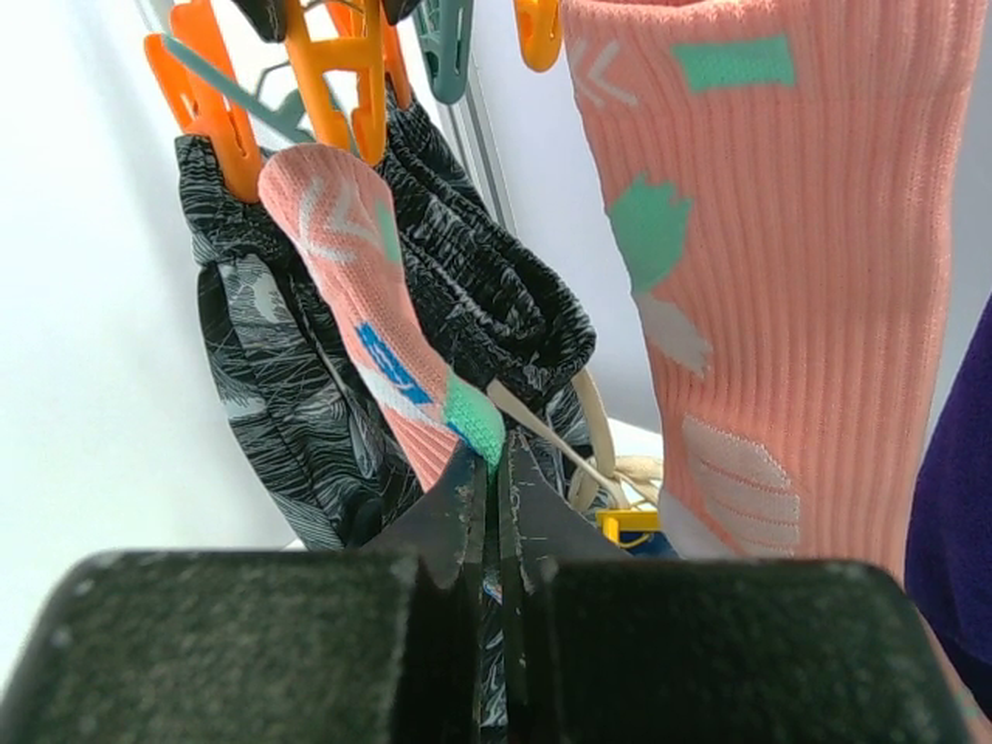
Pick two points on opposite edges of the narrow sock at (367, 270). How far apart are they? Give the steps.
Actual span ≈ 6.6 cm
Edges: (297, 146), (464, 443)
Span in the image = sqrt((464 - 297)^2 + (443 - 146)^2) = 341 px
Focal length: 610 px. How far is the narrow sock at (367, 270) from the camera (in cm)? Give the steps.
Distance = focal length * actual span / span in the image = 610 * 6.6 / 341 = 11.8 cm
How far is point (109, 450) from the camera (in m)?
0.438
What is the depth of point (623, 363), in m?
0.617
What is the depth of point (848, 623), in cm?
3.2
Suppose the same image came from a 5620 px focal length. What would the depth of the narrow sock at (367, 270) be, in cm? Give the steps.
Distance = focal length * actual span / span in the image = 5620 * 6.6 / 341 = 108.8 cm
